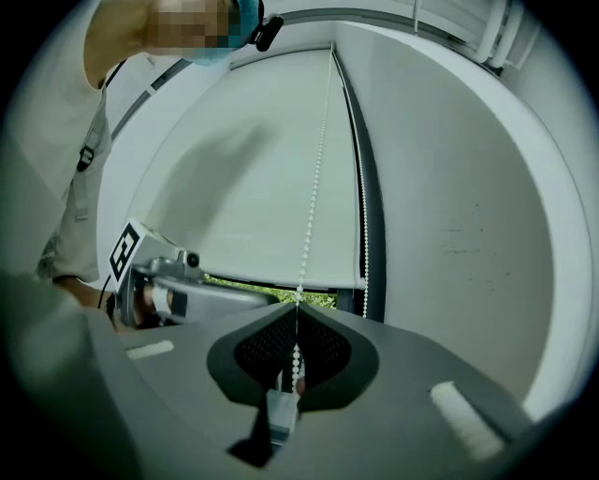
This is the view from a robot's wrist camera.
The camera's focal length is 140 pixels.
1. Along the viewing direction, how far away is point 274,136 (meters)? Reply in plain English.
In camera coordinates, point 274,136 has a depth of 0.317m.
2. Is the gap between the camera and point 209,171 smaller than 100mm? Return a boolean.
false
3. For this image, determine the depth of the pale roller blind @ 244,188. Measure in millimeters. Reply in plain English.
The pale roller blind @ 244,188 appears at a camera distance of 283mm.
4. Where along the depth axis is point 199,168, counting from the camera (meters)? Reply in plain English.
The camera is separated from point 199,168 by 0.309m.
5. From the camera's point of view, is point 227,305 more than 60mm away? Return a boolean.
true
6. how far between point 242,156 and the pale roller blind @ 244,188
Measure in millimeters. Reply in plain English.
The Euclidean distance from point 242,156 to the pale roller blind @ 244,188 measures 102mm.
